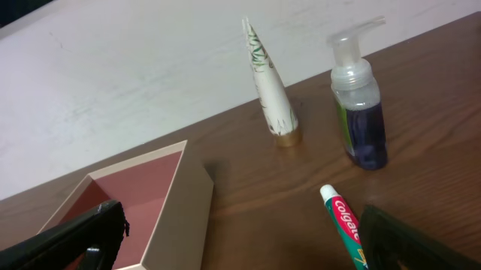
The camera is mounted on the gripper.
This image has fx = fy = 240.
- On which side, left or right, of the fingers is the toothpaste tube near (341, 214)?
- right
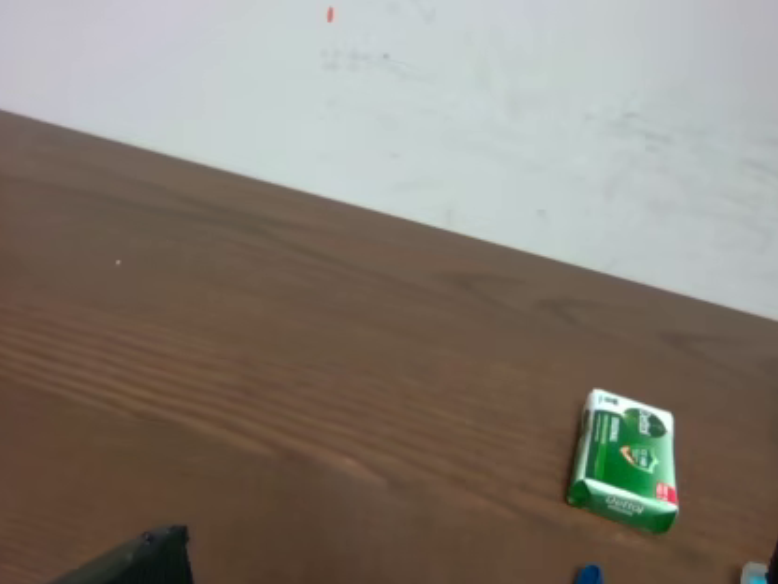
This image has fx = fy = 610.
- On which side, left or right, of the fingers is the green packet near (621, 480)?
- right
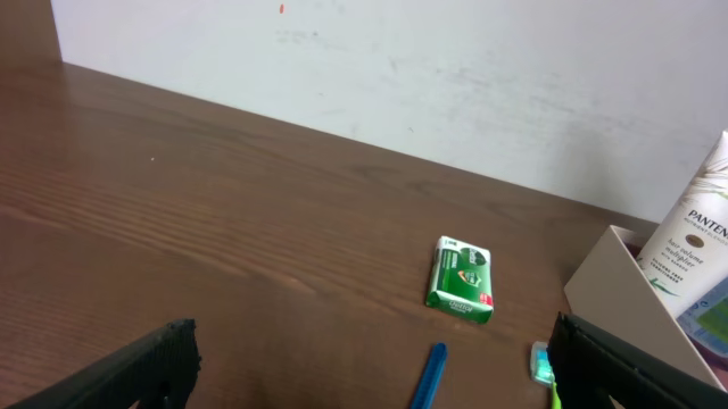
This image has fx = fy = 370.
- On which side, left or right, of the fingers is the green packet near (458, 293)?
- right
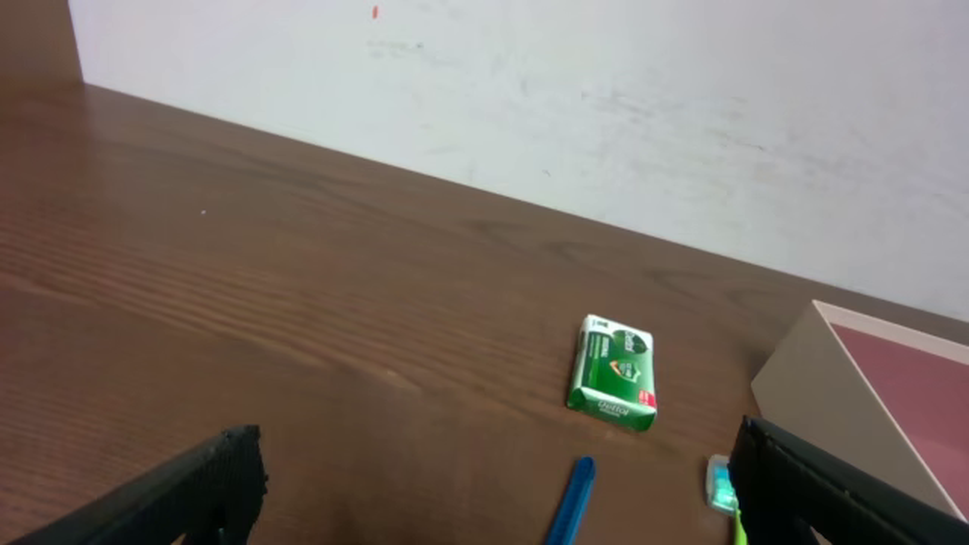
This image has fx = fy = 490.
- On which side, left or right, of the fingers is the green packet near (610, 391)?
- right
